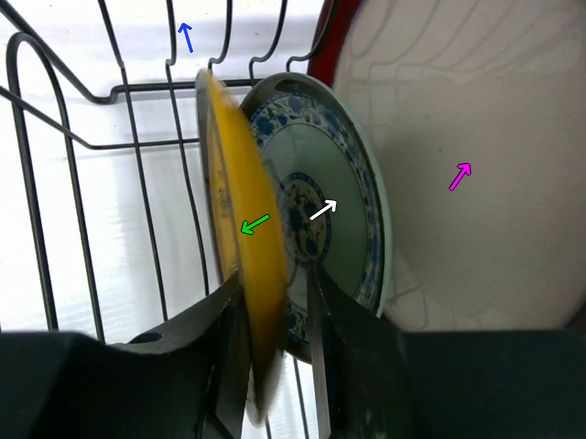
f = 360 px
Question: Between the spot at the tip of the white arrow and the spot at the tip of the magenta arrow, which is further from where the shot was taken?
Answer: spot at the tip of the white arrow

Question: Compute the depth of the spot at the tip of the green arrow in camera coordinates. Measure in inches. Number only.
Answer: 4.6

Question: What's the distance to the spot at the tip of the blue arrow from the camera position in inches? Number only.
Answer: 9.9

